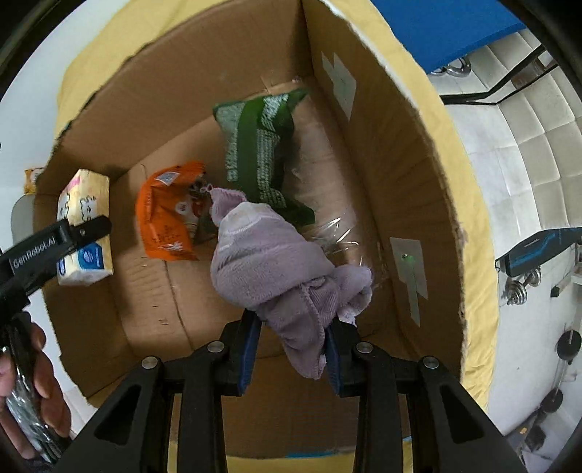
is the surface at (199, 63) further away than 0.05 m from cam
yes
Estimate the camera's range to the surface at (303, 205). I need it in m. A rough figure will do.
0.15 m
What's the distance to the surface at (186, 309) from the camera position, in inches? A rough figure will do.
8 in
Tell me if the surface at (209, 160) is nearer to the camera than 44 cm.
yes
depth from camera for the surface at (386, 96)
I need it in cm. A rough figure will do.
7 cm
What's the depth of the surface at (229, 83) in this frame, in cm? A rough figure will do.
15 cm
